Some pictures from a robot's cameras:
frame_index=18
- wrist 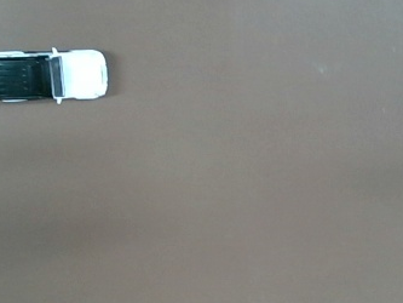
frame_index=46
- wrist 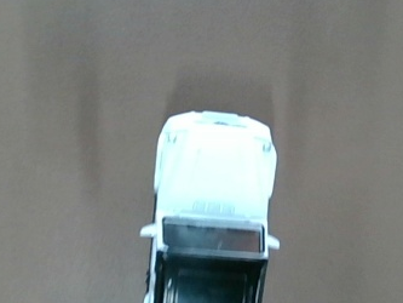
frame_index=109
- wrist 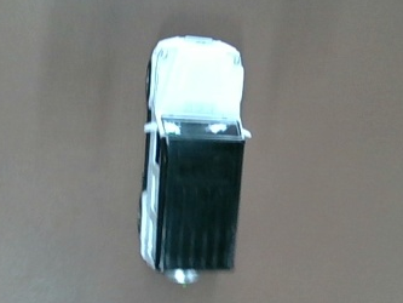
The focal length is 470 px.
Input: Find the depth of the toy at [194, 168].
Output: roughly 21.8 cm
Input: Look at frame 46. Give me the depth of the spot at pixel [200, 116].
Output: roughly 20.3 cm
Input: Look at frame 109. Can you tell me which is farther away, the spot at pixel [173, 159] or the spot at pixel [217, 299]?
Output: the spot at pixel [217, 299]
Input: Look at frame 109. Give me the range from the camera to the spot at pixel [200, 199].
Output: roughly 22.0 cm
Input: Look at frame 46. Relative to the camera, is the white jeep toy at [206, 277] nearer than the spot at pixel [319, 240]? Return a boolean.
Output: true
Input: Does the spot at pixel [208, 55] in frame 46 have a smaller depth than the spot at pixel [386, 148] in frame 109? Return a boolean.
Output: true
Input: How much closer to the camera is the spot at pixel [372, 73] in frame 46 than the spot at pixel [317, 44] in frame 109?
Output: 6.7 cm
